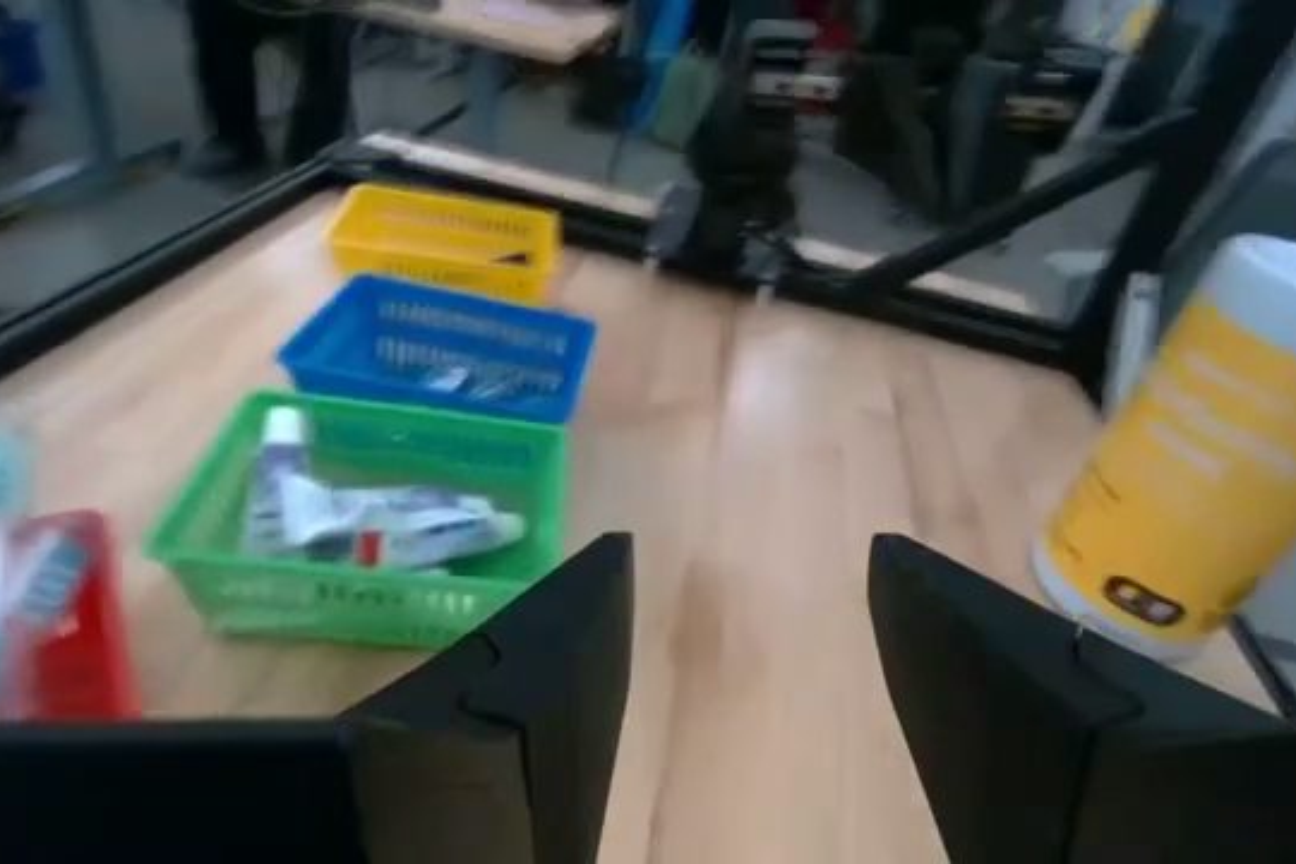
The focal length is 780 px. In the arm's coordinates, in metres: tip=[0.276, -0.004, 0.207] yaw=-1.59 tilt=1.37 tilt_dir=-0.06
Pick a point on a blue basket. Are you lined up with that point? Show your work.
Blue basket: pixel (404, 344)
Spot straight below the gripper: below the picture
Error right in the picture ~ -0.156 m
Error up in the picture ~ 0.368 m
Picture right, in the arm's axes = (cos(yaw), sin(yaw)) = (cos(-1.59), sin(-1.59)) = (-0.019, -1.000)
Picture up, in the arm's axes = (-sin(yaw), cos(yaw)) = (1.000, -0.019)
Move = error right * picture right + error up * picture up = -0.156 * (-0.019, -1.000) + 0.368 * (1.000, -0.019) = (0.371, 0.149) m
Target = tip + move = (0.276, -0.004) + (0.371, 0.149) = (0.647, 0.145) m
Distance to move = sqrt(0.371**2 + 0.149**2) = 0.400 m
Lined up (within 0.02 m)? 0.400 >= 0.02, so no
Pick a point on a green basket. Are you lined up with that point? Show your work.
Green basket: pixel (382, 445)
Spot straight below the gripper: below the picture
Error right in the picture ~ -0.128 m
Error up in the picture ~ 0.241 m
Picture right, in the arm's axes = (cos(yaw), sin(yaw)) = (cos(-1.59), sin(-1.59)) = (-0.019, -1.000)
Picture up, in the arm's axes = (-sin(yaw), cos(yaw)) = (1.000, -0.019)
Move = error right * picture right + error up * picture up = -0.128 * (-0.019, -1.000) + 0.241 * (1.000, -0.019) = (0.243, 0.123) m
Target = tip + move = (0.276, -0.004) + (0.243, 0.123) = (0.519, 0.119) m
Distance to move = sqrt(0.243**2 + 0.123**2) = 0.272 m
Lined up (within 0.02 m)? 0.272 >= 0.02, so no
